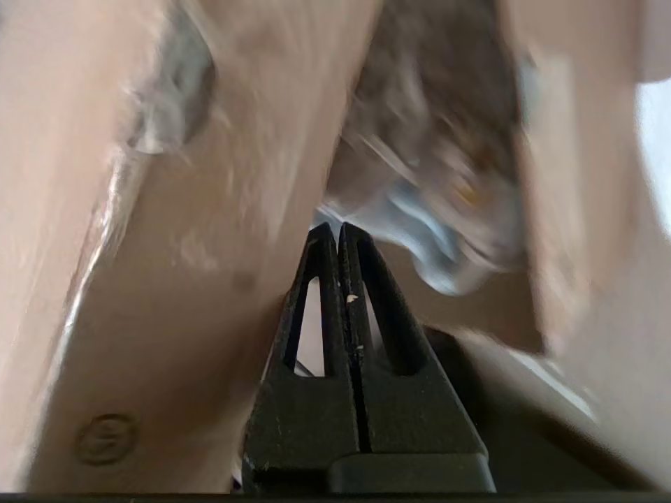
For my depth test, please say which of point (526,369) and point (650,42) is the farther object.
Point (526,369).
State how much farther from the camera point (526,390) is than point (628,65).
265 mm.
Point (625,205) — depth?
276 mm.
Could you tell me how far apart point (526,390) and point (526,369) really are?
40 mm.
Between point (637,28) and point (556,376), what's closest to the camera?
Point (637,28).
What distance is there between point (628,65) and point (556,376)?
311 mm.
